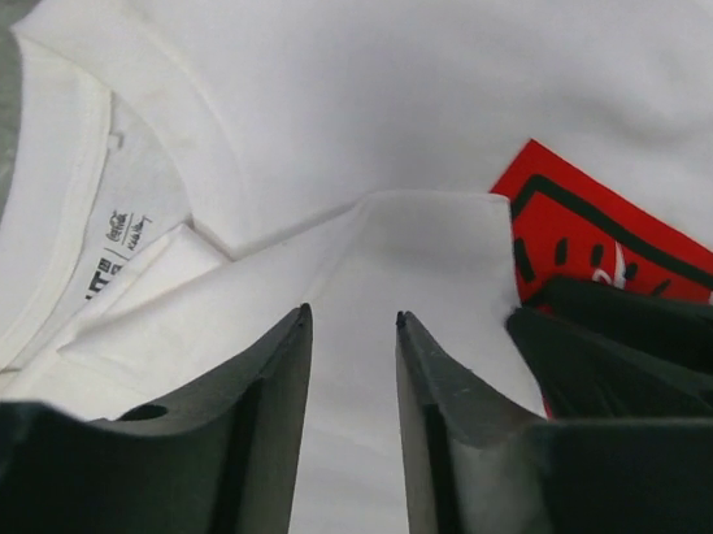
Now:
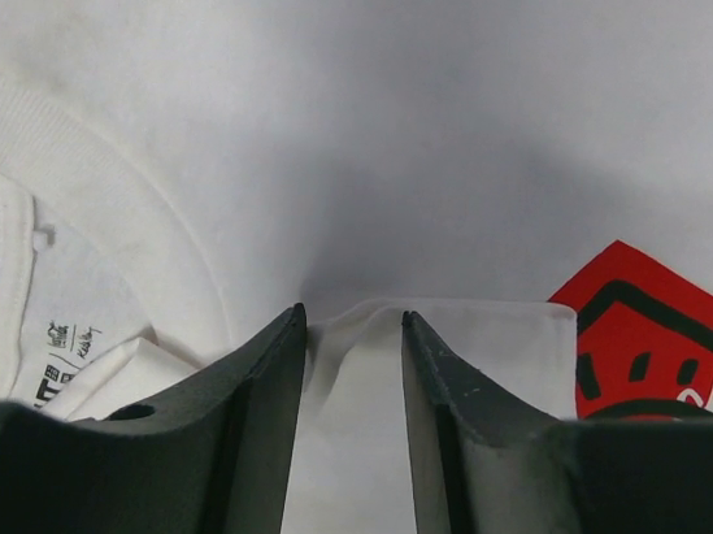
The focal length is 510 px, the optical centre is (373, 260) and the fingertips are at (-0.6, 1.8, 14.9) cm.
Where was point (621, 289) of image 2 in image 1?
[539, 181]
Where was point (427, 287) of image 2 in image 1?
[401, 181]
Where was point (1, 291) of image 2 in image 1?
[79, 183]
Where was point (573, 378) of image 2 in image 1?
[512, 261]
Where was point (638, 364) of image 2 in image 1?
[560, 249]
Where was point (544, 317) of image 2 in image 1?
[487, 207]
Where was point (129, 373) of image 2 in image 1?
[169, 259]
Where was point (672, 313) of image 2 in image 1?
[579, 203]
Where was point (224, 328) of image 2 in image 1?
[246, 218]
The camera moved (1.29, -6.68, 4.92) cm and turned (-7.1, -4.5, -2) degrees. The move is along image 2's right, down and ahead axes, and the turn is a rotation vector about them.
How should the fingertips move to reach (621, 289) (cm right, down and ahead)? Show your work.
Match in image 1: (539, 181)
Lens distortion: small
With the camera's turn undone = (539, 181) rotated by (7.1, 4.5, 2) degrees = (594, 118)
Parallax in y = 118 - 289 = -171 px
Pixels from centre = 118 - 260 = -142 px
Depth = (focal length * move down - pixels from centre * move ahead) / parallax = (510 * (-6.68) - (-142) * 4.92) / (-171) = (-3406.8 - (-698.64)) / (-171) = -2708.16 / (-171) = 15.8 cm
Right of the camera = (x - centre x) * depth / focal length = (621 - 373) * 15.8 / 510 = 7.7 cm
Down from the camera = (y - centre y) * depth / focal length = (289 - 260) * 15.8 / 510 = 0.9 cm
From the fingertips = (right, down, depth) - fingertips = (7.7, 0.9, 15.8) - (-0.6, 1.8, 14.9) = (8.3, -0.9, 0.9) cm
Would the fingertips close on that exact spot? no
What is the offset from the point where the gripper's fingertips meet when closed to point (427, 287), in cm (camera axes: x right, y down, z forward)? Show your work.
Match in image 1: (401, 181)
Lens distortion: small
With the camera's turn undone = (401, 181) rotated by (7.1, 4.5, 2) degrees = (447, 116)
Parallax in y = 116 - 287 = -171 px
Pixels from centre = 116 - 260 = -144 px
Depth = (focal length * move down - pixels from centre * move ahead) / parallax = (510 * (-6.68) - (-144) * 4.92) / (-171) = (-3406.8 - (-708.48)) / (-171) = -2698.32 / (-171) = 15.8 cm
Right of the camera = (x - centre x) * depth / focal length = (427 - 373) * 15.8 / 510 = 1.7 cm
Down from the camera = (y - centre y) * depth / focal length = (287 - 260) * 15.8 / 510 = 0.8 cm
From the fingertips = (right, down, depth) - fingertips = (1.7, 0.8, 15.8) - (-0.6, 1.8, 14.9) = (2.3, -1.0, 0.9) cm
Would the fingertips close on that exact spot? maybe
